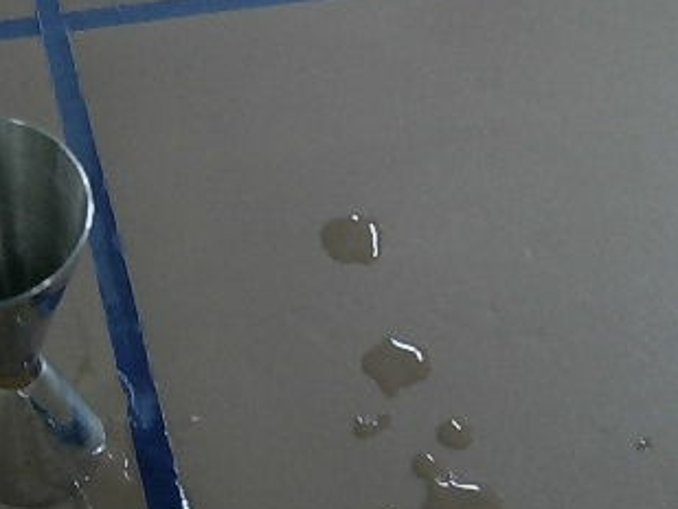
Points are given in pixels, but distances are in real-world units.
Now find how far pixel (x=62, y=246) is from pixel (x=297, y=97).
18.2 centimetres

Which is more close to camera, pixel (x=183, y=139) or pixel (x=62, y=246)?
pixel (x=62, y=246)

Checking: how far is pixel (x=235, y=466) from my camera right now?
29.6 centimetres

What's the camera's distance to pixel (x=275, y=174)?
36.1 centimetres

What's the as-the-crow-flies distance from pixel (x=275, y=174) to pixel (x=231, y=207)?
2.1 centimetres

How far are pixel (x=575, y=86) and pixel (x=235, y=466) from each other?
20.5 centimetres

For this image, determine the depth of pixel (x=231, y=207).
35.0 centimetres

